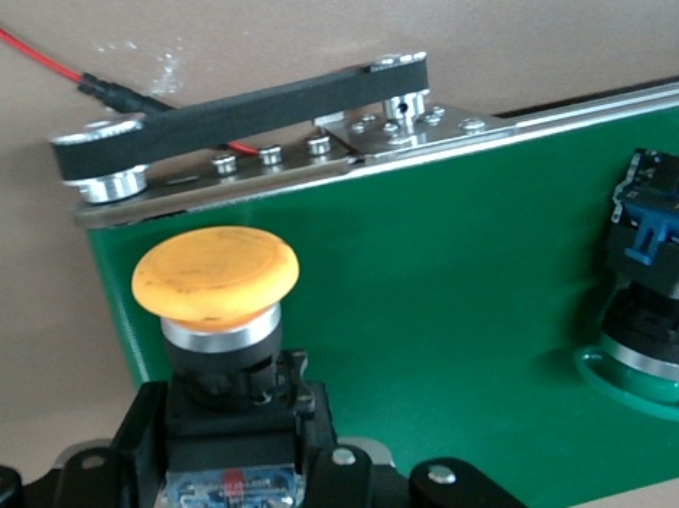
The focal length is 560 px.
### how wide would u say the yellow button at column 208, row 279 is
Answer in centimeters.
Just about 3.7 centimeters.

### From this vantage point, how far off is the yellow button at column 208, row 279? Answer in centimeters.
Looks like 12.3 centimeters.

